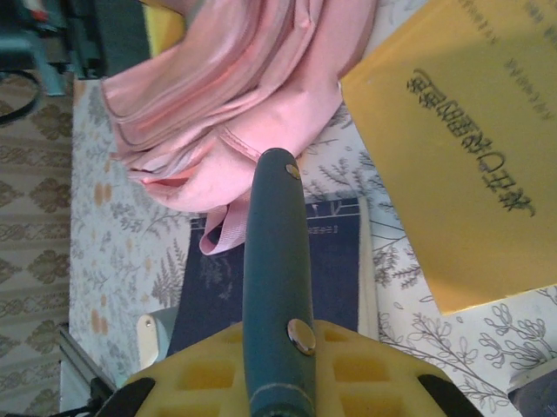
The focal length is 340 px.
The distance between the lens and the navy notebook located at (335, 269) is 200 mm.
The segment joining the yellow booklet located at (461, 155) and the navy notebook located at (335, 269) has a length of 91 mm.
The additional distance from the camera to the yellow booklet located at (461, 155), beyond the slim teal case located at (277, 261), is 77 mm.
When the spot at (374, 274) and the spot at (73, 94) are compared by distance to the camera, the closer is the spot at (374, 274).
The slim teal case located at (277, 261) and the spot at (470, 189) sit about 115 mm from each other.
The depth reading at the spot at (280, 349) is 61 mm.
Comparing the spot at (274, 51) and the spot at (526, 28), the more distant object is the spot at (274, 51).
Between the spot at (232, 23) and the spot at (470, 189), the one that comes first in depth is the spot at (470, 189).
